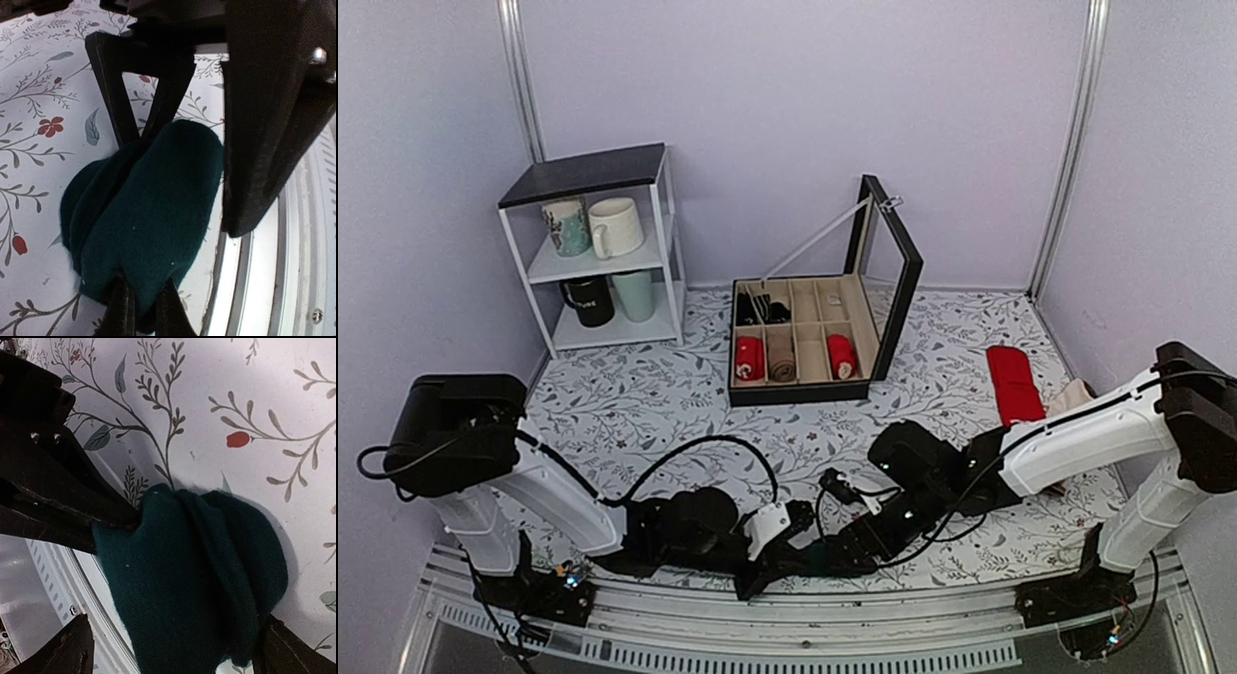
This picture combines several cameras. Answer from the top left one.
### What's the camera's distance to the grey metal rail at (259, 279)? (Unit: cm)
12.5

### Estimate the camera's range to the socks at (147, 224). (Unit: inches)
3.3

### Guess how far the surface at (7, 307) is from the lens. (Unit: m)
0.082

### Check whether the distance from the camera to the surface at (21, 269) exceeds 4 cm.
yes

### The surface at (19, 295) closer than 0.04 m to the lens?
no

